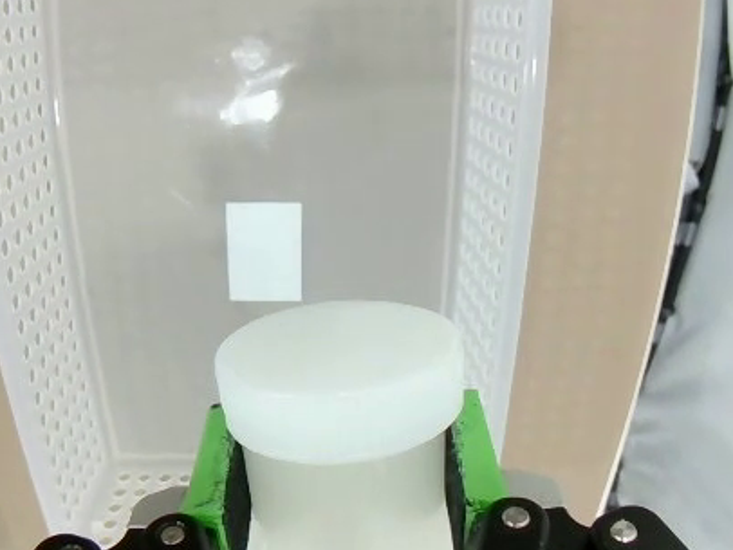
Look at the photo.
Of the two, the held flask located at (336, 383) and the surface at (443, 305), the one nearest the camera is the held flask located at (336, 383).
